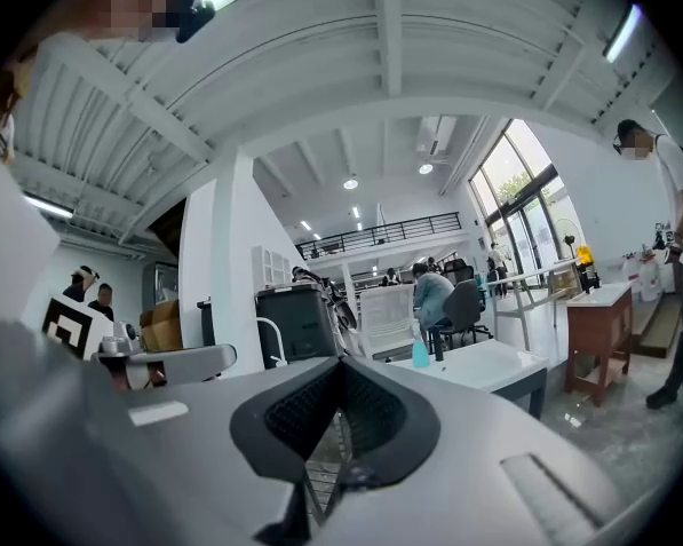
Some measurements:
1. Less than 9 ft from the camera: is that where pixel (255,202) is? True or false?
True
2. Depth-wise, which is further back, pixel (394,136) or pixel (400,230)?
Pixel (400,230)
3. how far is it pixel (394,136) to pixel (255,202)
9.3 ft
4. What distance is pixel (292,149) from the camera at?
9.6 ft
